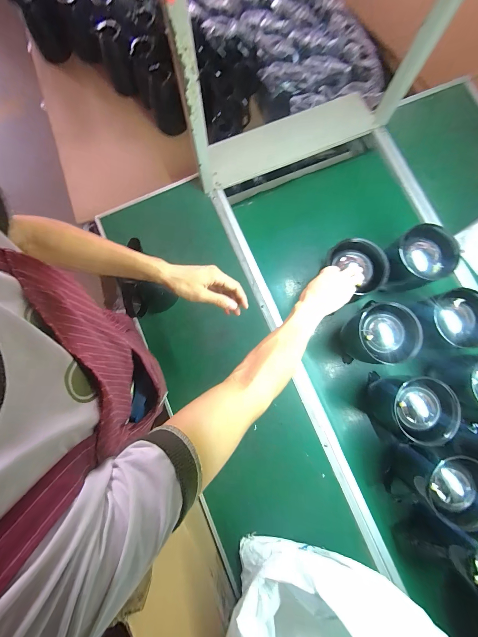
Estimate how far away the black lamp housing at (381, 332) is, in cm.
64.8
